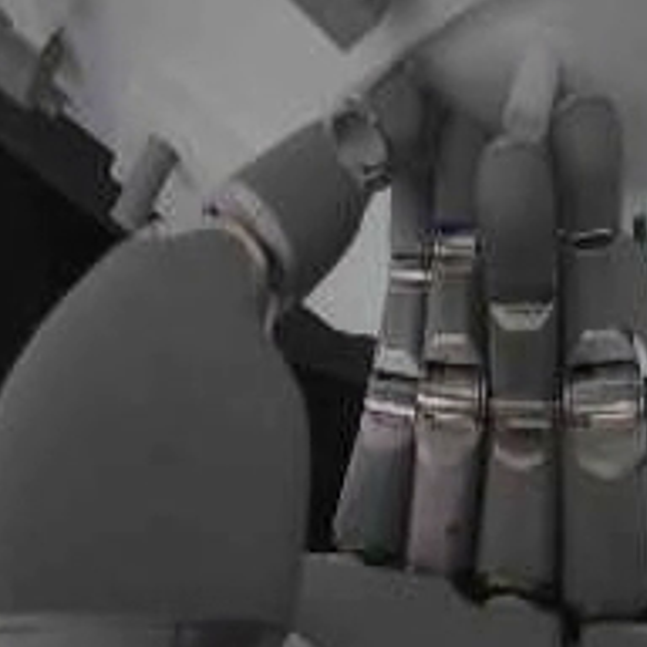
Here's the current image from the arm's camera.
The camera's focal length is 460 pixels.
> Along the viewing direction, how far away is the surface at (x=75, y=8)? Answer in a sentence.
The distance between the lens and the surface at (x=75, y=8) is 15.0 cm.
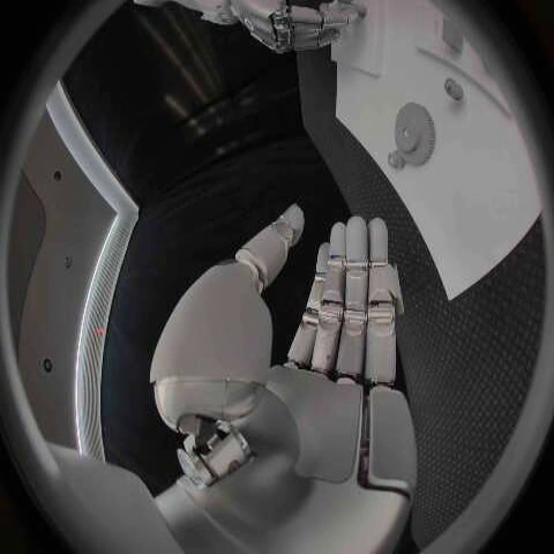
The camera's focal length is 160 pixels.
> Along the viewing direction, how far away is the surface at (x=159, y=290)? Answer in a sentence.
The distance between the lens and the surface at (x=159, y=290) is 80.6 cm.
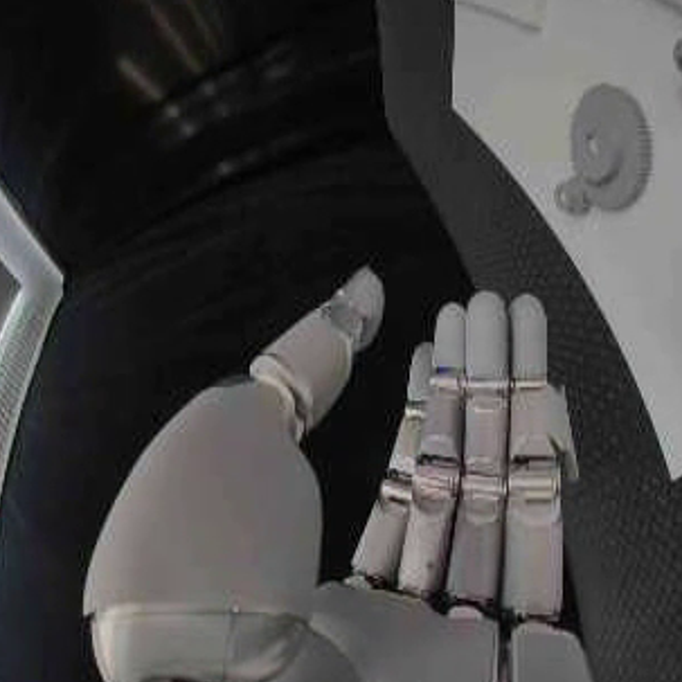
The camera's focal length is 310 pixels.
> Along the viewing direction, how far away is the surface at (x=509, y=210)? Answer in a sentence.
The distance between the lens and the surface at (x=509, y=210) is 27.5 cm.
